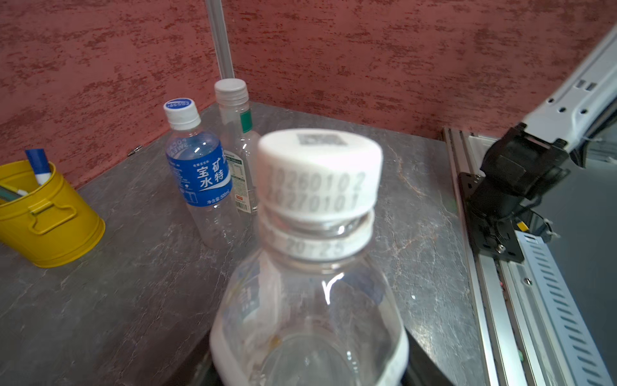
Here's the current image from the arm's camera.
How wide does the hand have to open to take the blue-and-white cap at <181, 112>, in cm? Side to side, the width of the blue-and-white cap at <181, 112> is about 3.0 cm.
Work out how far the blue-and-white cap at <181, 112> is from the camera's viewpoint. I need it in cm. Relative to the camera, the blue-and-white cap at <181, 112> sits at a depth of 22.0 cm.
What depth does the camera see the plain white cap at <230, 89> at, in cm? The distance from the camera to the plain white cap at <230, 89> is 26.7 cm.
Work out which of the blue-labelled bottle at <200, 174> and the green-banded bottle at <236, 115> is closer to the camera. Between the green-banded bottle at <236, 115> and the blue-labelled bottle at <200, 174>, the nearer to the camera turns out to be the blue-labelled bottle.
